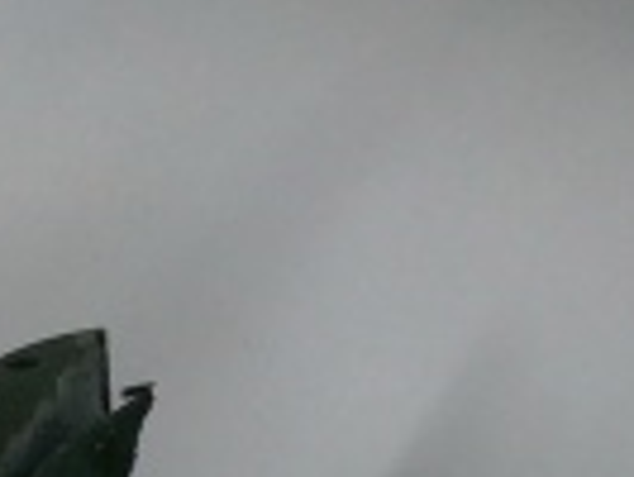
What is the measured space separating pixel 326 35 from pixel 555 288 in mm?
72

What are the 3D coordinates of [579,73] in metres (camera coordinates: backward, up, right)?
(-0.218, 0.034, 0.055)

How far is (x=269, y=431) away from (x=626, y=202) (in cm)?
8.5

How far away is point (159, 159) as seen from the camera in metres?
0.192

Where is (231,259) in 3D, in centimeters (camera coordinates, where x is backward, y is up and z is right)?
(-18.1, -0.4, -1.5)

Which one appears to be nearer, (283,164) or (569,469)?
(569,469)

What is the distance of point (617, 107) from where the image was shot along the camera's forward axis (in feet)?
0.701

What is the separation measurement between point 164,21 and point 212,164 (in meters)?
0.038

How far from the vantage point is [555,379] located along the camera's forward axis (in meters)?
0.174

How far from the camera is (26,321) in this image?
0.556 feet

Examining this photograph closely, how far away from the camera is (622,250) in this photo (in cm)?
19.1

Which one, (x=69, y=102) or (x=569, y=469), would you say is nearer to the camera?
(x=569, y=469)

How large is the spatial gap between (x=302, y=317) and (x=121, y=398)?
3.4 cm

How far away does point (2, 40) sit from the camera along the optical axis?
0.676ft

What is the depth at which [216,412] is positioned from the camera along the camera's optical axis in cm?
16.3

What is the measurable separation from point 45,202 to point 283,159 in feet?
0.145

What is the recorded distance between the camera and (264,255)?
18.2 centimetres

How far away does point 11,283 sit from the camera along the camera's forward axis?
0.569 ft

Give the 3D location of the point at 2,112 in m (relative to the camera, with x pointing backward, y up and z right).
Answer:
(-0.195, 0.023, -0.058)
